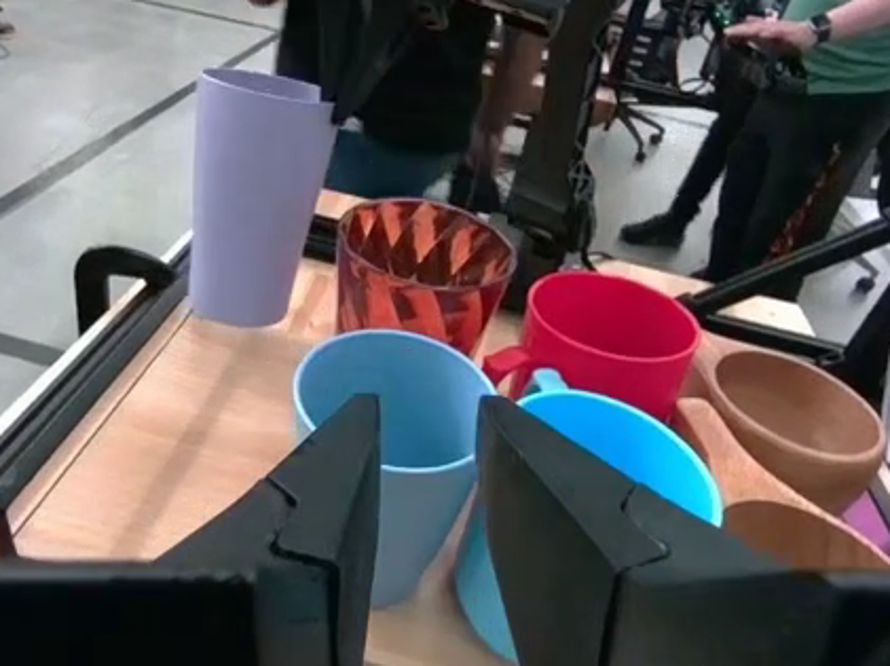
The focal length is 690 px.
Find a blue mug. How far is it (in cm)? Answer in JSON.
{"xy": [398, 366], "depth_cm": 29.5}
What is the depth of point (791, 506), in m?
0.29
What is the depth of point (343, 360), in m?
0.29
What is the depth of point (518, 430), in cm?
9.0
